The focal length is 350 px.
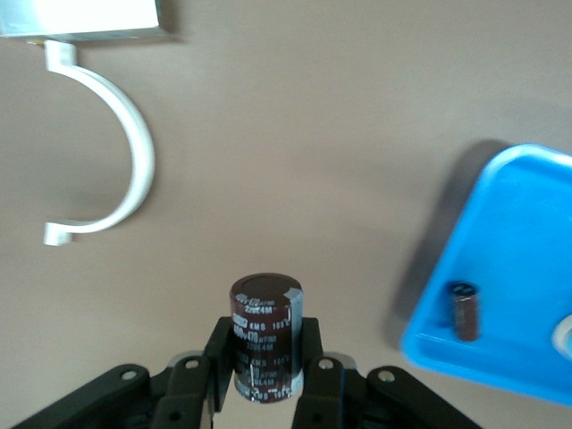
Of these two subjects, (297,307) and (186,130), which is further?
(186,130)

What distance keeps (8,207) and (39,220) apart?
0.110 ft

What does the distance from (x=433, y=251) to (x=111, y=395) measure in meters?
0.352

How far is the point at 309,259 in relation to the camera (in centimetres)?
38.5

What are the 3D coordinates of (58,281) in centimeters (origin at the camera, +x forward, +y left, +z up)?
(39.6, 26.6, -7.2)

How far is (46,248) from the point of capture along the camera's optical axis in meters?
0.383

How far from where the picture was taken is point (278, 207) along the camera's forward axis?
36.7 cm

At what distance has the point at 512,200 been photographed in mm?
359

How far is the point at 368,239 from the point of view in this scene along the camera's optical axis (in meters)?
0.377

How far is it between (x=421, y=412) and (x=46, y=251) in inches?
16.70

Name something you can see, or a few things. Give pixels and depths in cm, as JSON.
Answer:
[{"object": "white curved bracket", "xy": [142, 154], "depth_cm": 33.1}]

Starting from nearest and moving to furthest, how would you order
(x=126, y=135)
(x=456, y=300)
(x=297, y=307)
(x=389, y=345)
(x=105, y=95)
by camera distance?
(x=297, y=307) < (x=105, y=95) < (x=126, y=135) < (x=456, y=300) < (x=389, y=345)

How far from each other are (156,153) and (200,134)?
0.050 metres

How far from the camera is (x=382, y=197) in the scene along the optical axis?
0.362m

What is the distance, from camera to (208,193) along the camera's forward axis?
36.2 centimetres

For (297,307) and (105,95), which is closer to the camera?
(297,307)

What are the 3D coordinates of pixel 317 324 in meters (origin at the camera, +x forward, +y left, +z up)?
(0.153, -0.013, -0.047)

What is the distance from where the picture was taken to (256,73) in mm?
326
